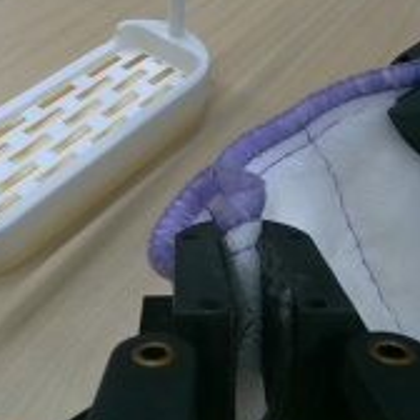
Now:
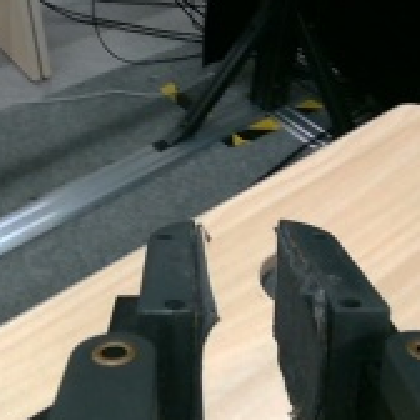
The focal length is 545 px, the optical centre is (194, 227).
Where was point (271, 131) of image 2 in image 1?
hidden
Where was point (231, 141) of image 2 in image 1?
hidden
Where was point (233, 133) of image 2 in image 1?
hidden
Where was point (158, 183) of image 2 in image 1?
out of view
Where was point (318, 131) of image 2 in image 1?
hidden
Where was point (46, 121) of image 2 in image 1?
out of view
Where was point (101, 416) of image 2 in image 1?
on the gripper
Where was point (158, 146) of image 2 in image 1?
out of view
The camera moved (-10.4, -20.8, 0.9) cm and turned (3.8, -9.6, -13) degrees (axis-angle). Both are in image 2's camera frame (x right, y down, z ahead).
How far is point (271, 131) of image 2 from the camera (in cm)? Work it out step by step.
In image 1: hidden, so can't triangulate
Estimated depth ≈ 145.9 cm
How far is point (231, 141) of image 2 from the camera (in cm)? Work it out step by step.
In image 1: hidden, so can't triangulate
Estimated depth ≈ 142.6 cm
